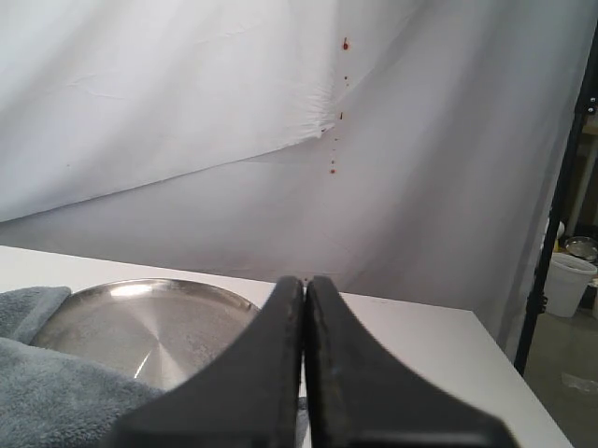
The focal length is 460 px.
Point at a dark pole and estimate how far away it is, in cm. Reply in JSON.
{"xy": [557, 215], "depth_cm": 99.5}
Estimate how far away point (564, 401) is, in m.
1.802
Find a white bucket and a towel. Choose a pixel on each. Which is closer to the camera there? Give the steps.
White bucket: at (568, 283), depth ≈ 251.0 cm
Towel: at (46, 393), depth ≈ 30.9 cm
Compare the depths: 30.9 < 251.0
Closer: towel
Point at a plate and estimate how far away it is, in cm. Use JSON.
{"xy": [139, 317], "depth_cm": 56.9}
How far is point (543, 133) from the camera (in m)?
0.987
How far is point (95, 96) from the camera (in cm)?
94.9
